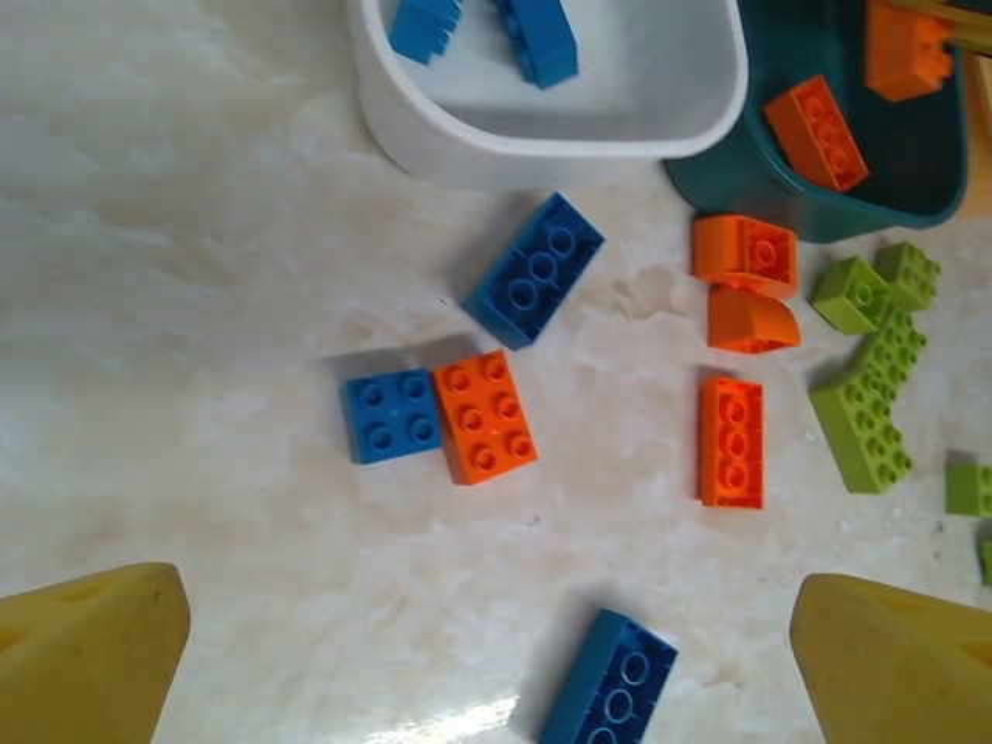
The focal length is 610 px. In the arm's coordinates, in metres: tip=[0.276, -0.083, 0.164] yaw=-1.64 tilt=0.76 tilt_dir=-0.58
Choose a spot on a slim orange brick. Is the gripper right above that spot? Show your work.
Slim orange brick: pixel (487, 434)
Going straight down, the gripper lands at: (321, 535)
Gap right in the image ≈ 0.059 m
Gap up in the image ≈ 0.038 m
Image right, in the arm's axes = (cos(yaw), sin(yaw)) = (cos(-1.64), sin(-1.64)) = (-0.069, -0.998)
Image up, in the arm's axes = (-sin(yaw), cos(yaw)) = (0.998, -0.069)
Move = gap right × image right + gap up × image up = 0.059 × (-0.069, -0.998) + 0.038 × (0.998, -0.069) = (0.034, -0.062) m
Goal = tip + move = (0.276, -0.083) + (0.034, -0.062) = (0.310, -0.145) m
Distance to move = √(0.034² + (-0.062)²) = 0.071 m
Lined up (within 0.02 m)? 0.071 ≥ 0.02, so no
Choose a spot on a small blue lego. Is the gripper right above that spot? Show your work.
Small blue lego: pixel (391, 409)
Going straight down, the gripper lands at: (321, 535)
Gap right in the image ≈ 0.020 m
Gap up in the image ≈ 0.046 m
Image right, in the arm's axes = (cos(yaw), sin(yaw)) = (cos(-1.64), sin(-1.64)) = (-0.069, -0.998)
Image up, in the arm's axes = (-sin(yaw), cos(yaw)) = (0.998, -0.069)
Move = gap right × image right + gap up × image up = 0.020 × (-0.069, -0.998) + 0.046 × (0.998, -0.069) = (0.045, -0.023) m
Goal = tip + move = (0.276, -0.083) + (0.045, -0.023) = (0.321, -0.106) m
Distance to move = √(0.045² + (-0.023)²) = 0.051 m
Lined up (within 0.02 m)? 0.051 ≥ 0.02, so no
